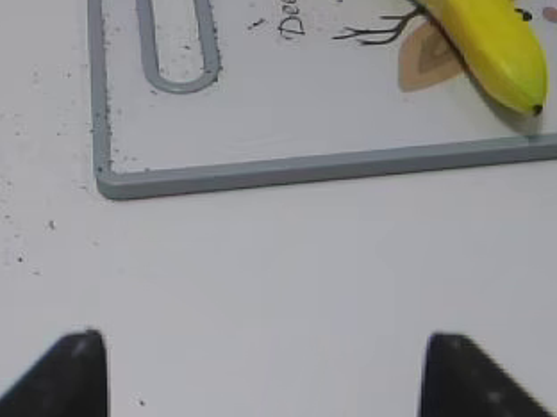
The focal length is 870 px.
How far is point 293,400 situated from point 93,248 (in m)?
0.12

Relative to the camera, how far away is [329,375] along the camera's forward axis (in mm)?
363

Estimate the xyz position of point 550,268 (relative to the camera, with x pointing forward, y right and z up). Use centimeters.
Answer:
(39.6, 12.1, -2.6)

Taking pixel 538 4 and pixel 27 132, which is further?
pixel 538 4

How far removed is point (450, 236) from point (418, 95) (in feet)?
0.28

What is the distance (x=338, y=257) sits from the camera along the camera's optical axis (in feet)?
1.30

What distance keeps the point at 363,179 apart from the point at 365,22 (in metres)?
0.11

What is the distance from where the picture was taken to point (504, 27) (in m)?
0.44

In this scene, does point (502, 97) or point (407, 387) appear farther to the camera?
point (502, 97)

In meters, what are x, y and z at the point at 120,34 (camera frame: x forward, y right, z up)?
(0.476, -0.087, 0.096)

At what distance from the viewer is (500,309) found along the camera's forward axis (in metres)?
0.38

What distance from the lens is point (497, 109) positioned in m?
0.45

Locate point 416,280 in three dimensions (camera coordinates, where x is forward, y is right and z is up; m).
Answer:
(0.391, 0.061, -0.032)

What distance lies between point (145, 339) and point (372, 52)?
0.20 metres

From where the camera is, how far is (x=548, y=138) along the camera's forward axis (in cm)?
43.4

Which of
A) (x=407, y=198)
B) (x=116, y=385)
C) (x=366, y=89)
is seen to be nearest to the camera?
(x=116, y=385)

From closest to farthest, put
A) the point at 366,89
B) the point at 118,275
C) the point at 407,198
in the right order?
the point at 118,275 < the point at 407,198 < the point at 366,89

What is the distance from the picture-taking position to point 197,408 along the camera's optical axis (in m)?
0.35

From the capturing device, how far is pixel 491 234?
40.6cm

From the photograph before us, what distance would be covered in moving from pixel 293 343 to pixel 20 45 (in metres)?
0.23

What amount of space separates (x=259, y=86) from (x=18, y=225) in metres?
0.14

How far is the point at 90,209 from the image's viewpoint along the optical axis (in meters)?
0.41
